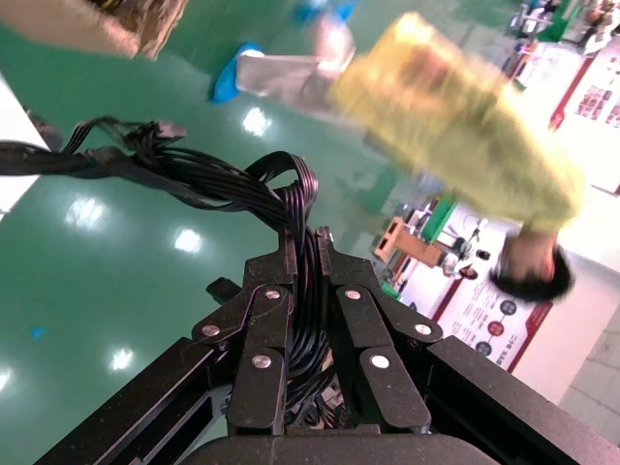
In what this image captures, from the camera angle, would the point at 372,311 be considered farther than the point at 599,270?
No

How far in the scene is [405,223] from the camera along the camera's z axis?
4.091 metres

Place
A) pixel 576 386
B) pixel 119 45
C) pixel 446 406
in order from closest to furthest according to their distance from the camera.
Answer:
pixel 446 406 → pixel 119 45 → pixel 576 386

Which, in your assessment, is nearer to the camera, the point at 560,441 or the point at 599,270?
the point at 560,441

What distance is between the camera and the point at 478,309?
4.367 m

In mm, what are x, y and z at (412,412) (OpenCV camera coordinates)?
(18, 32, 77)

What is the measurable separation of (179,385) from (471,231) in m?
4.326

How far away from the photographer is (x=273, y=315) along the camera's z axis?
105mm

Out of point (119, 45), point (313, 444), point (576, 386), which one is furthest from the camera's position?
point (576, 386)

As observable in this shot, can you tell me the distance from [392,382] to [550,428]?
27mm

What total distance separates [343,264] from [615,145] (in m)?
5.180

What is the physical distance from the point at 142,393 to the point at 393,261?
13.446 feet

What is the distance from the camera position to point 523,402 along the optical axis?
0.081 meters

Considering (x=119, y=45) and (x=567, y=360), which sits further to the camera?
(x=567, y=360)

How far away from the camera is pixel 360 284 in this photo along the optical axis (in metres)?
0.123

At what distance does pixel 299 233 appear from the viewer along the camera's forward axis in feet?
0.483

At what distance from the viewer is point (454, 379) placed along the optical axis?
0.090 meters

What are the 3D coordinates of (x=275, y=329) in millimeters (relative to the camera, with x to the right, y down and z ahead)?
(-8, 23, 99)

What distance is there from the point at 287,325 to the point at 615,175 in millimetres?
5127

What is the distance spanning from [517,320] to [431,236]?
129.3cm

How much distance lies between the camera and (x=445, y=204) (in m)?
3.933

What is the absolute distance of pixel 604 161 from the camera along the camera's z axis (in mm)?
4316

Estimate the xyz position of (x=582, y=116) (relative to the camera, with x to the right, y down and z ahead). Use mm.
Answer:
(2711, -1156, 4428)
